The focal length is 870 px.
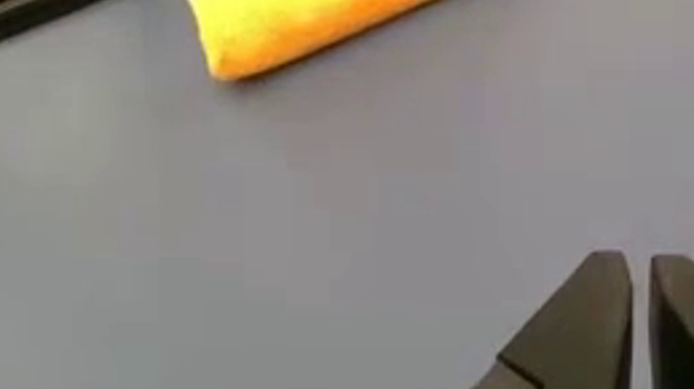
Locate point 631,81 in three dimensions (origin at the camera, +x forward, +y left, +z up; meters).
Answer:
(0.329, -0.111, 0.044)

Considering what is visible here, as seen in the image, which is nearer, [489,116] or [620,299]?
[620,299]

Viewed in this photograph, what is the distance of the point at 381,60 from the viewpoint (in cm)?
43.0

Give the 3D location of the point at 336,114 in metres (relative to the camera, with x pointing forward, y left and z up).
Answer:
(0.408, 0.003, 0.037)

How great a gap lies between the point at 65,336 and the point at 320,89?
15.5 centimetres

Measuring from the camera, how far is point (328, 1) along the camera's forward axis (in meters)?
0.451

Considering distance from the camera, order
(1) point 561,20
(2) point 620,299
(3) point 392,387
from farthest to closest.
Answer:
1. (1) point 561,20
2. (3) point 392,387
3. (2) point 620,299

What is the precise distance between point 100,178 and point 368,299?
20.1 cm

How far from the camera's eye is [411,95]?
0.393 m

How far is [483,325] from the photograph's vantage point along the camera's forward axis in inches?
10.44

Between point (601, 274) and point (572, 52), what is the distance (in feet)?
0.952

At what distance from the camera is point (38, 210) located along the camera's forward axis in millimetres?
455

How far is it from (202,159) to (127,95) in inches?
4.65

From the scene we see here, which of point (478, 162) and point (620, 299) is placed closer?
point (620, 299)

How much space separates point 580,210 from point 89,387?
17.8 cm

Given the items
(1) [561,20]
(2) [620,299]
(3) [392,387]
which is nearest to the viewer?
(2) [620,299]

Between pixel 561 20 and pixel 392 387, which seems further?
pixel 561 20

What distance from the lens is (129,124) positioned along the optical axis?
1.613 feet

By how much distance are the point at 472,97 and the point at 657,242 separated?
5.14 inches

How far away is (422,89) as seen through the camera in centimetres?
39.4

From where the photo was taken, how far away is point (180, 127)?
464mm

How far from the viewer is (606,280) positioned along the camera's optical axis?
0.093 meters

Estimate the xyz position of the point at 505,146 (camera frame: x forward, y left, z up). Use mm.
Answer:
(333, -61, 18)
